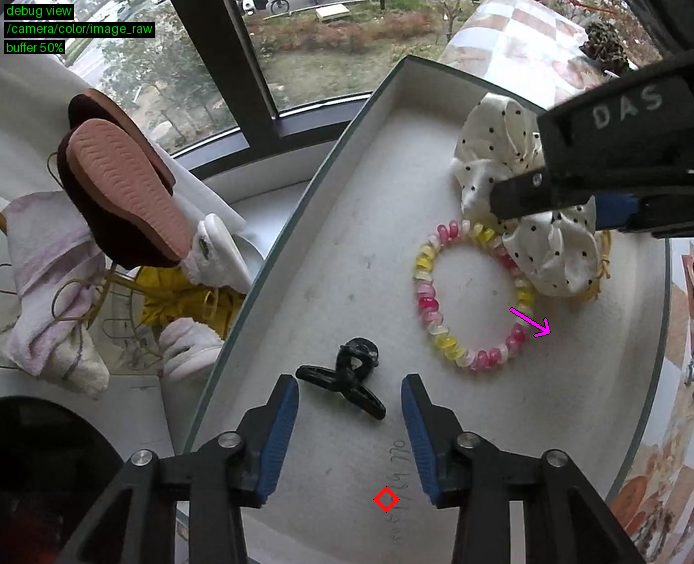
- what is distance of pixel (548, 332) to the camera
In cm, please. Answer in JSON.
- {"result_cm": 13.6}
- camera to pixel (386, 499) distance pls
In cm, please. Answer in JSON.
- {"result_cm": 12.2}
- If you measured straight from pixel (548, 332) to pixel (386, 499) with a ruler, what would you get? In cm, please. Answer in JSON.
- {"result_cm": 12.2}
